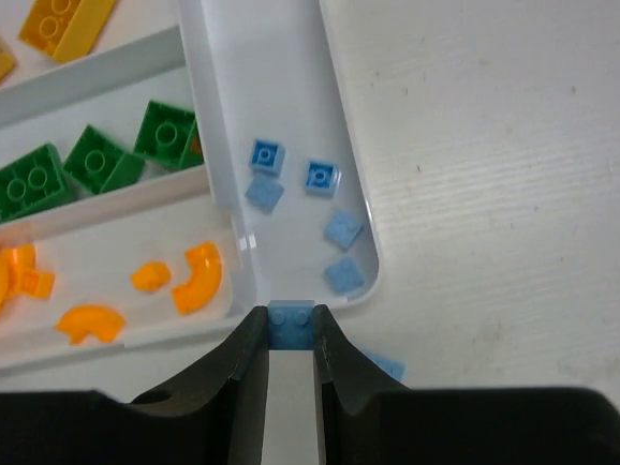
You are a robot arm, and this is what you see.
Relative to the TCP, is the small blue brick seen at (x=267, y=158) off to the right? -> nope
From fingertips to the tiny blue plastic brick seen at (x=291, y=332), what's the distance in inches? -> 0.5 inches
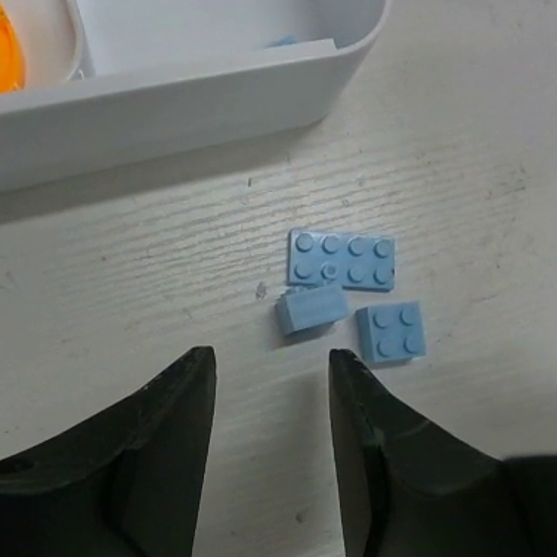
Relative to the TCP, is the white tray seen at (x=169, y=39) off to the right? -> nope
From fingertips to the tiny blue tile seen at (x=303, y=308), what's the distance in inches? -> 0.6 inches
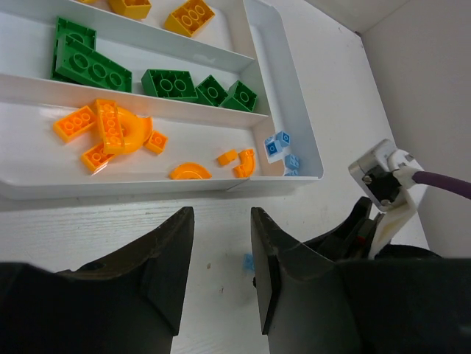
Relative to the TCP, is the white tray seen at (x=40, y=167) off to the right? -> nope
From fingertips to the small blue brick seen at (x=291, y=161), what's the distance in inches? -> 10.0 inches
